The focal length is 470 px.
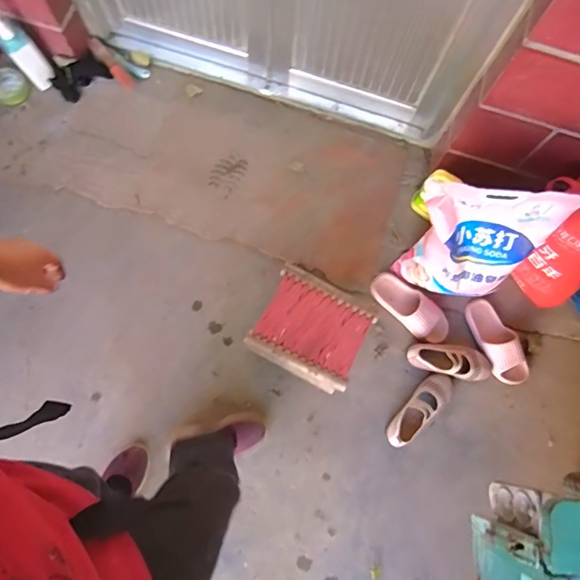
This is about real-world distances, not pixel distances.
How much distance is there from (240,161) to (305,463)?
92.6 centimetres

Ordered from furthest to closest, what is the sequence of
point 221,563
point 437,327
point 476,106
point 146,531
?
point 437,327
point 221,563
point 476,106
point 146,531

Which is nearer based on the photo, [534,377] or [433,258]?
[433,258]

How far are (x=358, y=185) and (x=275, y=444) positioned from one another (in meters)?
0.812

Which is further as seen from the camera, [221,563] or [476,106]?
[221,563]

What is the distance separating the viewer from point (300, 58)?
1.440 m

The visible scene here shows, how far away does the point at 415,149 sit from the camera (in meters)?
1.537

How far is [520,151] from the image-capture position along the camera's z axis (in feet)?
4.091

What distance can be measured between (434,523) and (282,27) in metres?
1.489

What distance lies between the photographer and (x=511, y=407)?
4.563ft

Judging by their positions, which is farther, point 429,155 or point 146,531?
point 429,155

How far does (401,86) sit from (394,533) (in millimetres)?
1275

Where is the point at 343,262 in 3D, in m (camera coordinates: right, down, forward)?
(0.167, -0.086, 1.456)

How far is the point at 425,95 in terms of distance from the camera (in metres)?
1.394

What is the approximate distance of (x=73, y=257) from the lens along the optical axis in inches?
57.56

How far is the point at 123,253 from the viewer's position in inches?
58.49

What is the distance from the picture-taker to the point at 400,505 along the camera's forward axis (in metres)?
1.311

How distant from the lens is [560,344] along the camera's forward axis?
1.433 m

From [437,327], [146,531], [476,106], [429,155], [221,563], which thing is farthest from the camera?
[429,155]

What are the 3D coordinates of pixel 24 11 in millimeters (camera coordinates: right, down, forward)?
(-779, -819, 1372)

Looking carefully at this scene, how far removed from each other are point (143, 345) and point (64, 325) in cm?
23.7

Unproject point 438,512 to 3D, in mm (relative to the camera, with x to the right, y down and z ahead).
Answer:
(410, 614, 1322)

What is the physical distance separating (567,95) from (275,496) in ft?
3.997
